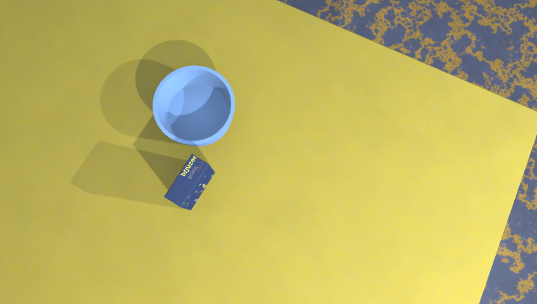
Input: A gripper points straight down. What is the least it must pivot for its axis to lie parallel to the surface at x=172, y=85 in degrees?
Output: ~8 degrees
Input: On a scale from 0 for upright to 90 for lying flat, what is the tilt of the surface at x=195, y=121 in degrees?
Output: ~90 degrees
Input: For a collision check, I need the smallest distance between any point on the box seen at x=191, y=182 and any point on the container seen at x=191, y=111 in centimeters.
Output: ~1.6 centimeters
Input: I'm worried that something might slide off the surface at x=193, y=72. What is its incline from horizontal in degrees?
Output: ~81 degrees
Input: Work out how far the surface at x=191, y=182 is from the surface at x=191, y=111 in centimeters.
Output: ~11.8 centimeters
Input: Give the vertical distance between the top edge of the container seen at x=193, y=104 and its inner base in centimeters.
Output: ~3.7 centimeters
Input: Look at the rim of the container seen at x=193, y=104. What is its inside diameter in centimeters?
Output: ~8.8 centimeters
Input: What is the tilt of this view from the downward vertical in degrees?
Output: ~11 degrees
